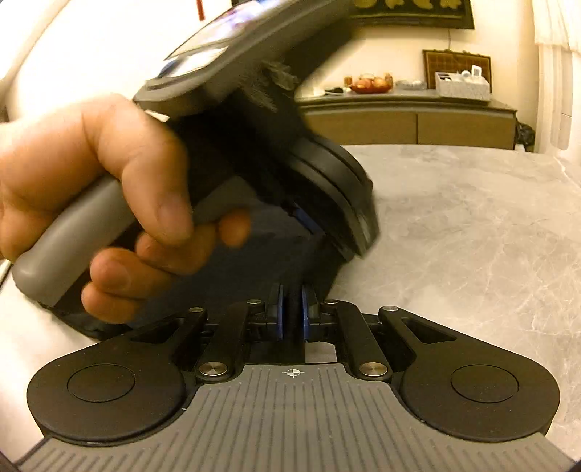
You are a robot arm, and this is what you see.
What's the straight distance from the point at (151, 139) over to the pale box near (463, 86)?

The Euclidean distance from the point at (151, 139) to the pale box near (463, 86) measures 140.9 centimeters.

Need depth of the pale box near (463, 86) from the camera.

Looking through the camera, the pale box near (463, 86) is about 97.8 centimeters away.

Between the point at (433, 259) and the point at (479, 330), how far is it?

The estimated distance from the point at (433, 259) to the point at (479, 330) is 8.1 centimeters.

Say the depth of the point at (433, 259).

The camera is separated from the point at (433, 259) by 21.4 centimeters.

